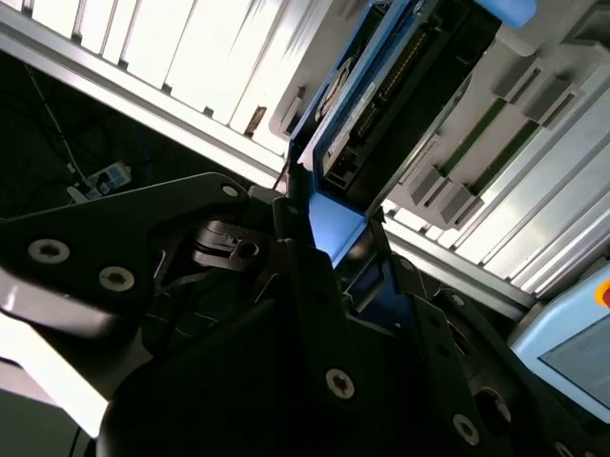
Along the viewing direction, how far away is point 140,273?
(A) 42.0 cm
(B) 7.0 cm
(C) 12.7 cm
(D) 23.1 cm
B
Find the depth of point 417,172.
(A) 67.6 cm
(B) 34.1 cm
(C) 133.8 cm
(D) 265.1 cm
B
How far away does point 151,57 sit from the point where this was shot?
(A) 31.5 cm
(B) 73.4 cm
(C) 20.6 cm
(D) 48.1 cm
A
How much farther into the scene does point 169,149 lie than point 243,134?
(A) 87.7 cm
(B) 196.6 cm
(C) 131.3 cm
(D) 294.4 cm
A
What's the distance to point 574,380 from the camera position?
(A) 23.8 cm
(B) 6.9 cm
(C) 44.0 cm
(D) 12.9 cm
C
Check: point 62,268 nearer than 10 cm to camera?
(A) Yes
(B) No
A
